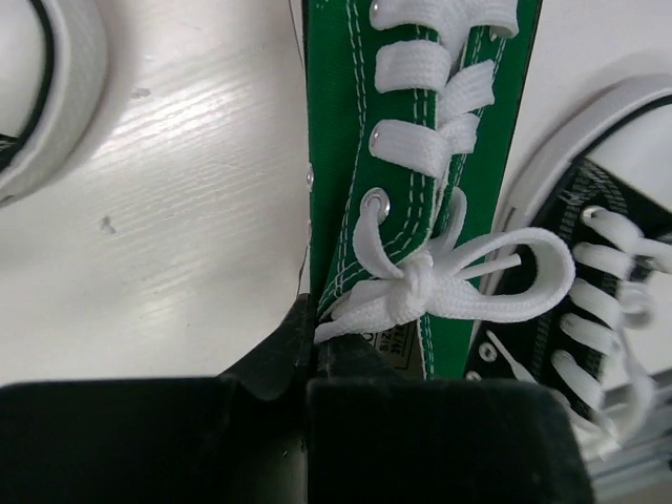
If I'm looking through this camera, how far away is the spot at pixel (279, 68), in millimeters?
188 millimeters
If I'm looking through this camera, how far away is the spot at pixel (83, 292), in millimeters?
215 millimeters
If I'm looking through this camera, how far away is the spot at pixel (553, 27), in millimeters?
194 millimeters
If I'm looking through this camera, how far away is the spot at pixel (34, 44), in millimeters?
142 millimeters
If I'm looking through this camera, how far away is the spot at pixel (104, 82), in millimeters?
182 millimeters
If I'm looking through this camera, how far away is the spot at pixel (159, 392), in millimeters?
34 millimeters
